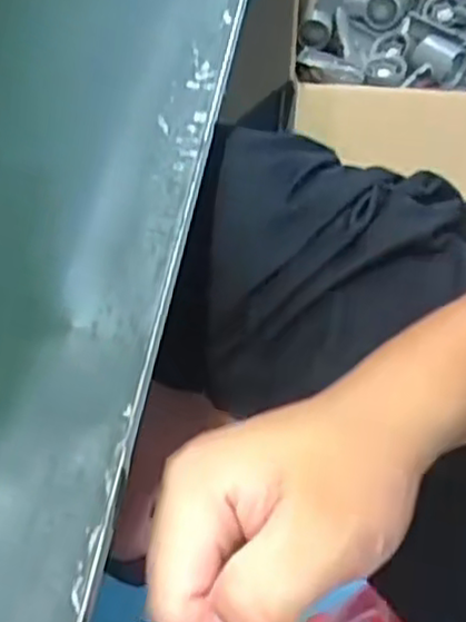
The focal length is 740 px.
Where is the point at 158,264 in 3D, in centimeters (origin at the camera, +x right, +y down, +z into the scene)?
(-3.5, -2.2, 35.1)

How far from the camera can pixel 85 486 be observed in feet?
0.938

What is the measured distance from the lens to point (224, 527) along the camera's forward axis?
254mm

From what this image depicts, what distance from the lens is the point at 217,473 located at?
25.6 centimetres

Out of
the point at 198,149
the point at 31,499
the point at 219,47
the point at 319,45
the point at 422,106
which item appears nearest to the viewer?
the point at 31,499

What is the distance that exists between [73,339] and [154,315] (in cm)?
3.7

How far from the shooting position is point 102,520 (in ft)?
0.921

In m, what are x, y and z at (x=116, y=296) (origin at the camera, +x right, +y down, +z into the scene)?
(-0.054, -0.007, 0.339)

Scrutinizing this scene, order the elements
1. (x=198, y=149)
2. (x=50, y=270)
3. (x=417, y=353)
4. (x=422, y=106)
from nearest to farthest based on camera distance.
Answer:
(x=417, y=353)
(x=50, y=270)
(x=198, y=149)
(x=422, y=106)

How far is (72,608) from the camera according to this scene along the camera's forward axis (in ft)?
0.850

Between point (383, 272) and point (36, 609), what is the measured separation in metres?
0.266

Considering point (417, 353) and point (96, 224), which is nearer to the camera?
point (417, 353)

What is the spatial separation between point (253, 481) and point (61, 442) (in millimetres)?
87

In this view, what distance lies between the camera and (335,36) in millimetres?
1186

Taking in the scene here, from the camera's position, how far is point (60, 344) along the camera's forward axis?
0.325 meters

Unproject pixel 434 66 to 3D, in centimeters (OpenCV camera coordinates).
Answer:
(28.1, -34.4, 106.1)

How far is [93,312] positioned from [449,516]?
0.776 feet

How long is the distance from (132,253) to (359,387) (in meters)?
0.127

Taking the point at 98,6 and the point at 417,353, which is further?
the point at 98,6

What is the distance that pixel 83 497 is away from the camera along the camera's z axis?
28.4 centimetres

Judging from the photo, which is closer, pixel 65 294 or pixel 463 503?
pixel 65 294

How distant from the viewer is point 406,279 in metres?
0.437

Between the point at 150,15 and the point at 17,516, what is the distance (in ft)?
1.175
